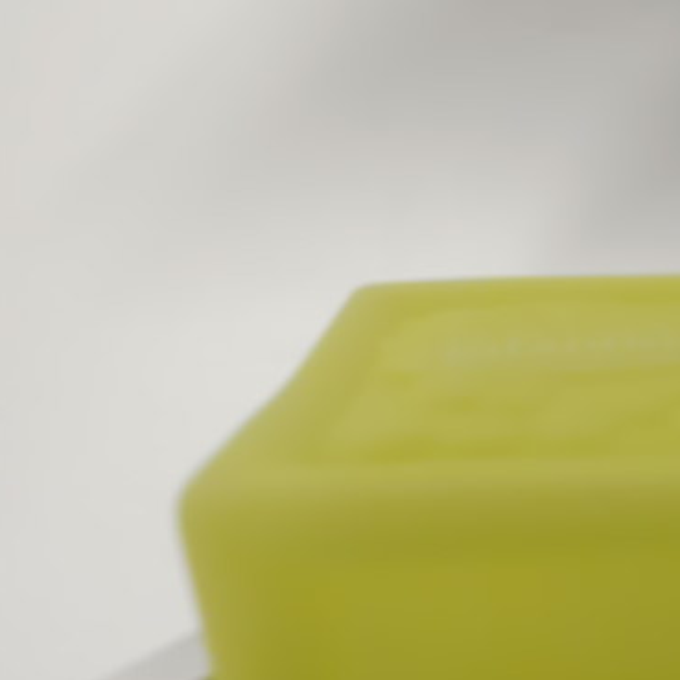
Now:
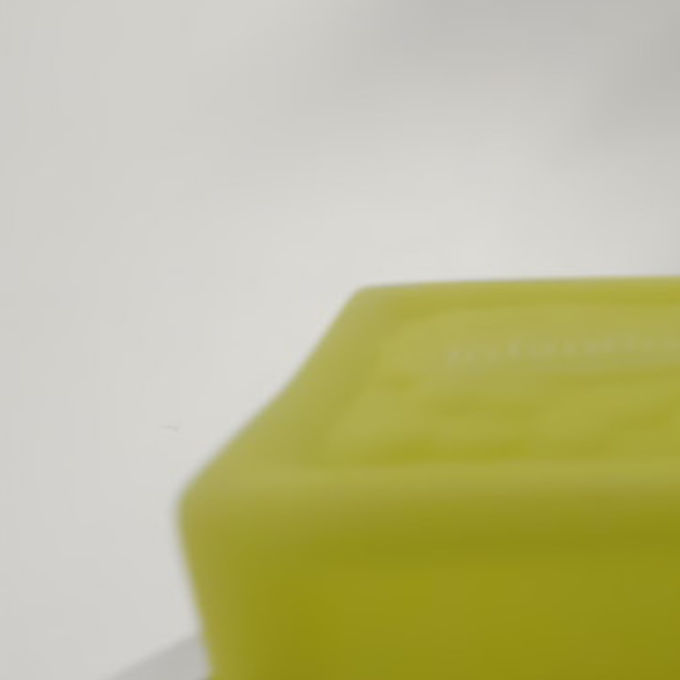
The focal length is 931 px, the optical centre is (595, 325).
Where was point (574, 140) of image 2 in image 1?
[556, 200]
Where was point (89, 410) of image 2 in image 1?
out of view
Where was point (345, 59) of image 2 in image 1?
[208, 80]
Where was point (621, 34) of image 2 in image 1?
[627, 40]
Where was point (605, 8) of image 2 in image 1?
[602, 1]
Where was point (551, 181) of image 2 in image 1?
[524, 259]
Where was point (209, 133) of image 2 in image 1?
[10, 191]
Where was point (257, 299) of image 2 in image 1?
[94, 429]
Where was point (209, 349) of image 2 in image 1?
[29, 498]
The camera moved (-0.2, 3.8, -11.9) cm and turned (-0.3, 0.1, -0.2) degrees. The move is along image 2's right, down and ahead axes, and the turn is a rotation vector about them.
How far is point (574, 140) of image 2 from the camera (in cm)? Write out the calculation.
Same point in image 1: (556, 200)
Lens distortion: small
With the camera's turn undone = (556, 200) rotated by (0.3, -0.1, 0.2) degrees = (555, 195)
Parallax in y = 195 - 140 = 55 px
Pixels from centre = 195 - 325 = -130 px
Depth = (focal length · move down - pixels from centre · move ahead) / parallax = (931 · 3.8 - (-130) · (-11.9)) / 55 = (3537.8 - 1547) / 55 = 1990.8 / 55 = 36.2 cm
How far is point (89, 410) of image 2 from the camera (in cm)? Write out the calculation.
Same point in image 1: out of view, so can't triangulate
Depth ≈ 39.3 cm
